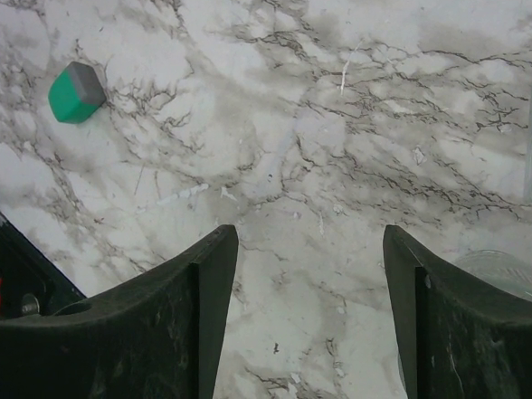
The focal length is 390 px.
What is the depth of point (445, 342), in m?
0.074
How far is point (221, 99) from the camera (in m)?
0.328
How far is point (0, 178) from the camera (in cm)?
44.6
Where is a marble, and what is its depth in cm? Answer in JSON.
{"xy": [310, 118], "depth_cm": 29.6}
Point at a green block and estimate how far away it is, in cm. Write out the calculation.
Location: (76, 93)
Edges: (54, 115), (95, 74)
Size in pixels = sqrt((95 - 54)**2 + (115 - 74)**2) = 58 px
Real size ~ 5.6 cm
Distance = focal length * real size / size in pixels = 390 * 5.6 / 58 = 37.7 cm
